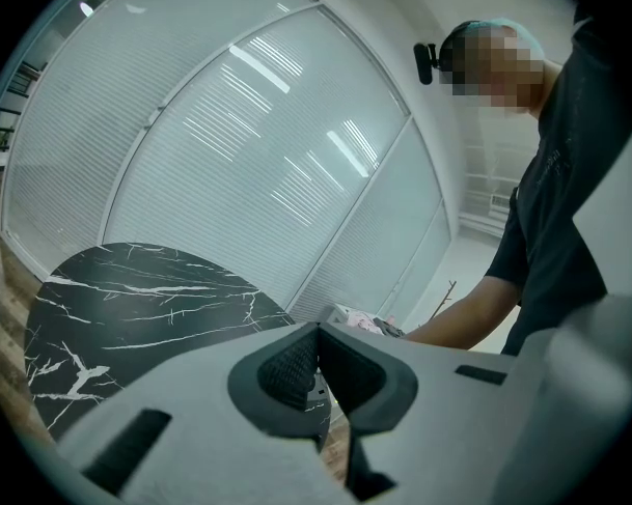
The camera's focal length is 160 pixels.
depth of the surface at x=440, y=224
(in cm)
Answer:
Maybe 168.5 cm.
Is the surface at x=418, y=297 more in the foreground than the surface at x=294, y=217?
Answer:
Nope.
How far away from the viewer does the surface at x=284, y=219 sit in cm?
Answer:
Close to 78.0 cm.
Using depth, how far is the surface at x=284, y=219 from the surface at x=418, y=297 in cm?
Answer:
approx 227.5 cm
